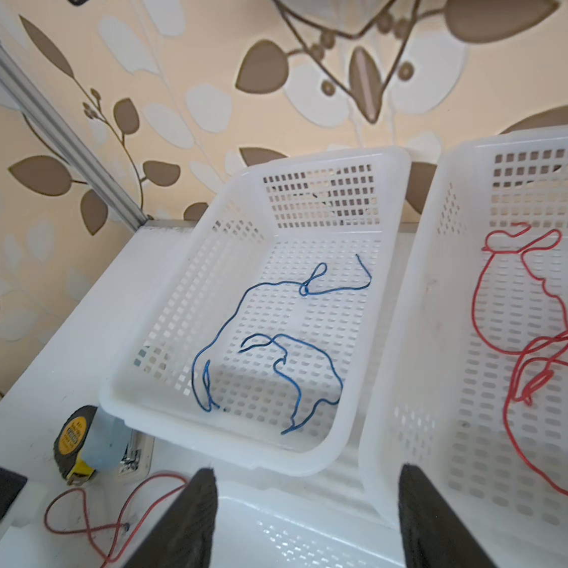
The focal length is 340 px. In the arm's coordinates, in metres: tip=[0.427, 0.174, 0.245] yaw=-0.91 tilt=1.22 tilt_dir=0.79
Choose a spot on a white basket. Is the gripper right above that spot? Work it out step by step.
White basket: pixel (310, 210)
Spot straight below the gripper: (379, 548)
Error right in the picture ≈ -0.050 m
Error up in the picture ≈ 0.384 m
Picture right, in the arm's axes = (cos(yaw), sin(yaw)) = (cos(-0.91), sin(-0.91)) = (0.614, -0.790)
Picture up, in the arm's axes = (-sin(yaw), cos(yaw)) = (0.790, 0.614)
Move = error right * picture right + error up * picture up = -0.050 * (0.614, -0.790) + 0.384 * (0.790, 0.614) = (0.273, 0.275) m
Target = tip + move = (0.427, 0.174) + (0.273, 0.275) = (0.700, 0.449) m
Distance to move = sqrt(0.273^2 + 0.275^2) = 0.387 m
Lined up (within 0.02 m)? 0.387 >= 0.02, so no
